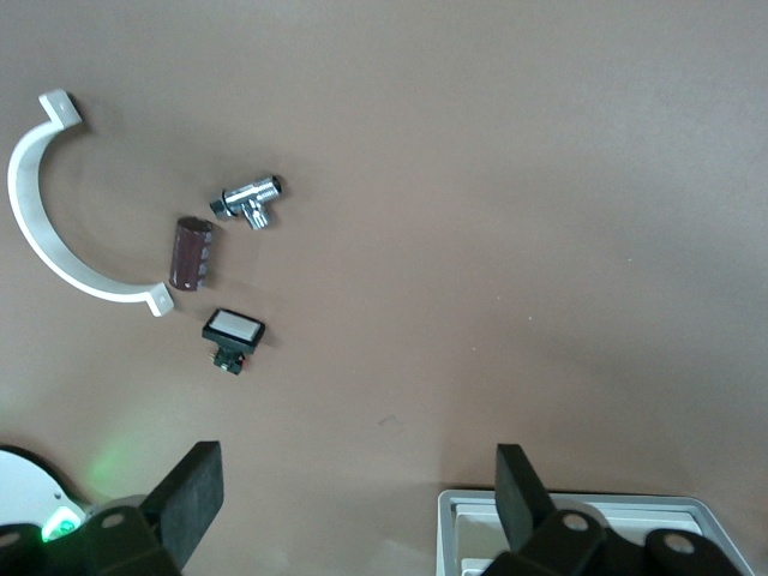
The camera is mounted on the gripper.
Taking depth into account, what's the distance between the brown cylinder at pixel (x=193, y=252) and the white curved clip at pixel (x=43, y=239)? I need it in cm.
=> Approximately 14.8cm.
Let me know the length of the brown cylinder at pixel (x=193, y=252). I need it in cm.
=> Approximately 6.7cm.
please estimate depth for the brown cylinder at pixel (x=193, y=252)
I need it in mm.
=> Approximately 400mm.
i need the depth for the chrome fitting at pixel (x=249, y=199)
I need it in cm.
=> Approximately 37.8cm.
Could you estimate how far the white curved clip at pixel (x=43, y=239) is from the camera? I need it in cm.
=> Approximately 41.9cm.
